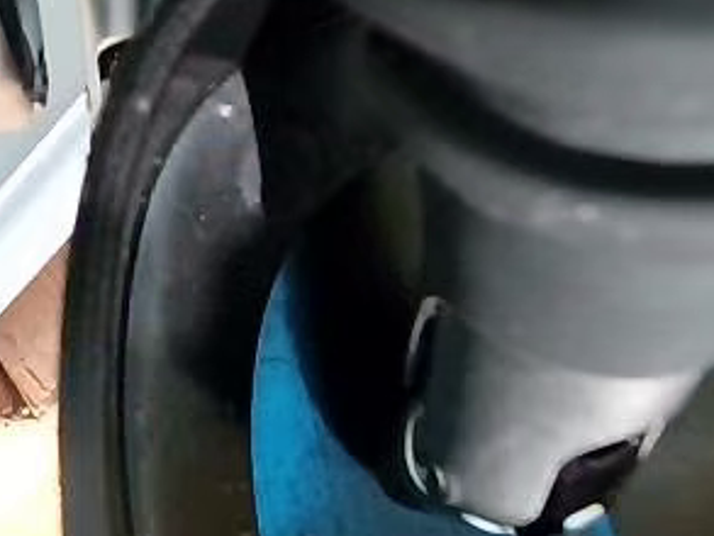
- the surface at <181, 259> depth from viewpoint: 9 centimetres
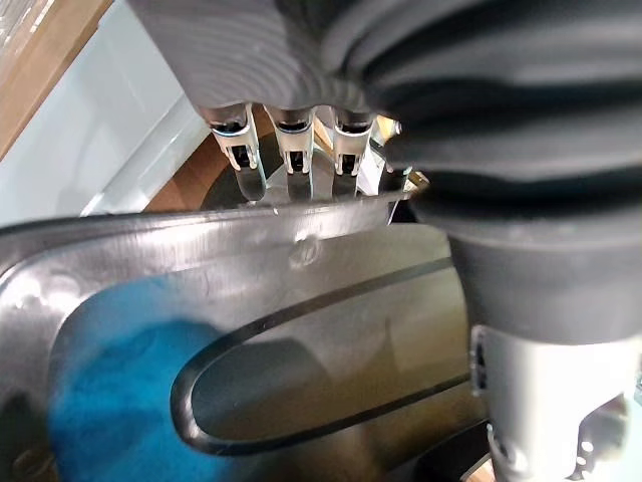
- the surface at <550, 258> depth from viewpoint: 5 centimetres
